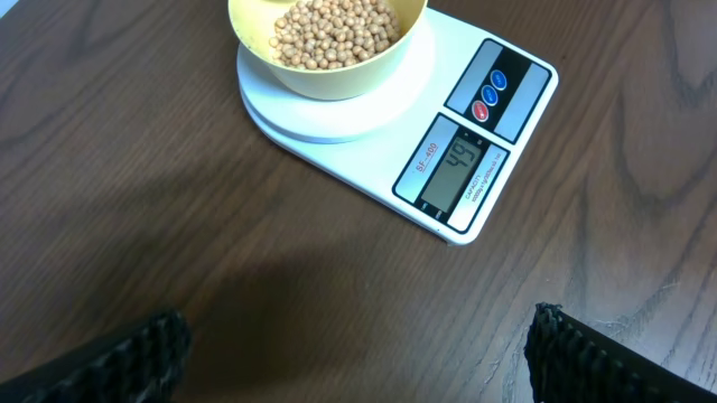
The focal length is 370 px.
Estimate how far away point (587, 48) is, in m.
0.282
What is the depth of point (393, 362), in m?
0.222
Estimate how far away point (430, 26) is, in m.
0.271
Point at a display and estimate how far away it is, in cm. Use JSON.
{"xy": [462, 157], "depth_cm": 24.3}
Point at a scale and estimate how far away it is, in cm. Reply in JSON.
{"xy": [421, 141], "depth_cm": 24.7}
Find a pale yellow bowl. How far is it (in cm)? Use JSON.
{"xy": [344, 83], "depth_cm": 21.4}
